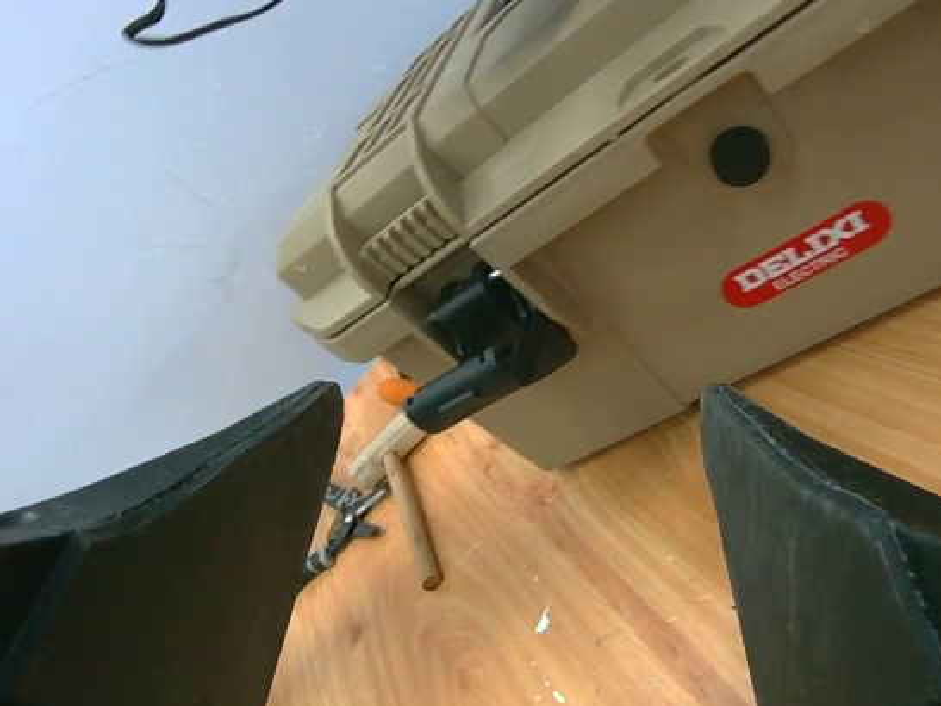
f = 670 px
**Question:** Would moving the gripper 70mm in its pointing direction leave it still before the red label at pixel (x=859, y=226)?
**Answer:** yes

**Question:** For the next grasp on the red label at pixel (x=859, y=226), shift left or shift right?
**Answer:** right

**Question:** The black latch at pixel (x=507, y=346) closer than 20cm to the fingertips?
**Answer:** yes

